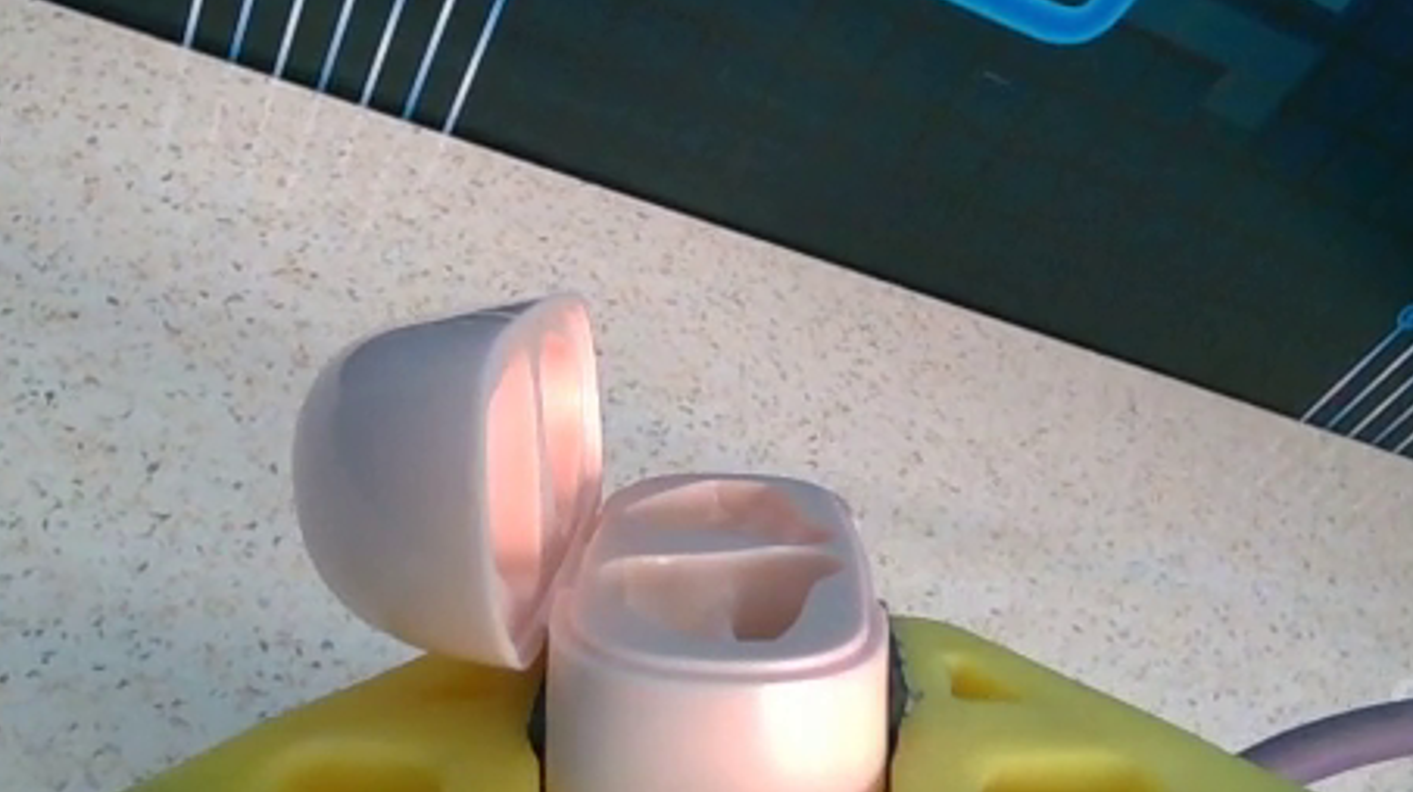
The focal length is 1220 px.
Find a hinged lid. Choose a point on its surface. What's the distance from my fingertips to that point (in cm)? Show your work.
Where the fingertips would meet: at (718, 699), depth ~ 9.3 cm
Hinged lid: at (453, 475), depth ~ 7.4 cm
Forward = object depth - fingertip depth = 7.4 - 9.3 = -1.9 cm
Right of the fingertips ~ -1.6 cm
Down from the fingertips ~ -2.1 cm
Straight-line distance = sqrt(forward**2 + right**2 + down**2) = sqrt((-1.9)**2 + (-1.6)**2 + (-2.1)**2) = 3.3 cm
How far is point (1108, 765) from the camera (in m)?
0.071
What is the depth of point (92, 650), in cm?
30.4
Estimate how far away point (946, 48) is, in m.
0.520
